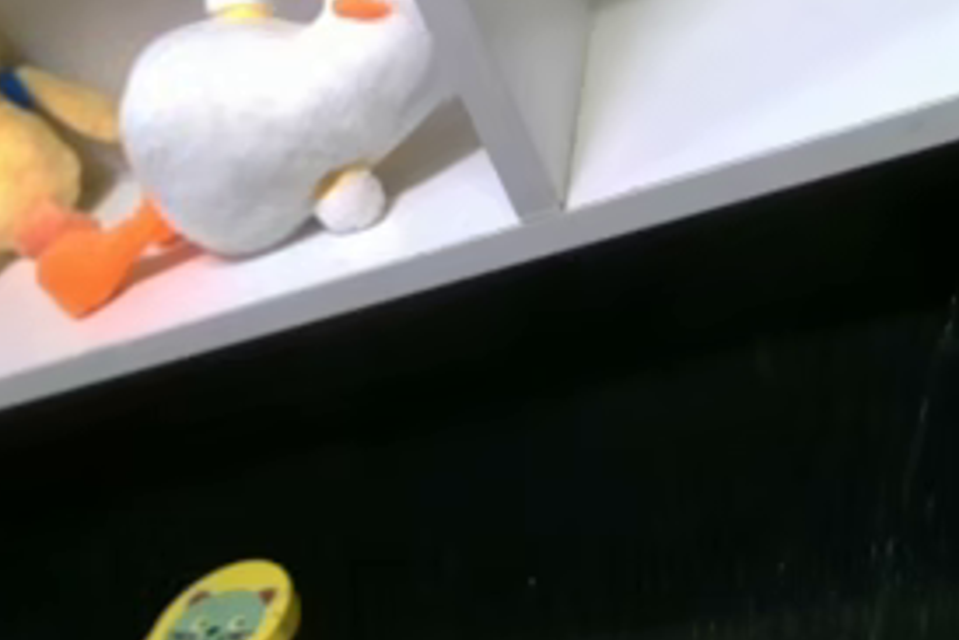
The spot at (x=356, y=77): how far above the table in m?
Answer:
It's 0.134m up.
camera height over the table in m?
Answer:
It's 0.236m up.
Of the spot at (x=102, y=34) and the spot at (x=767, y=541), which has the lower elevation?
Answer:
It's the spot at (x=767, y=541).
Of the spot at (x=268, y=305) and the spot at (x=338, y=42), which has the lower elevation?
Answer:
It's the spot at (x=268, y=305).
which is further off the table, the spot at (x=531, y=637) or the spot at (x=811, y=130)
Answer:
The spot at (x=811, y=130) is higher.
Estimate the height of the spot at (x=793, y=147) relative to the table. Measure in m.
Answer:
It's 0.086m up.
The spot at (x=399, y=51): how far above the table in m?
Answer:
Its height is 0.136m.
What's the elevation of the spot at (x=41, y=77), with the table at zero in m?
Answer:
It's 0.146m up.
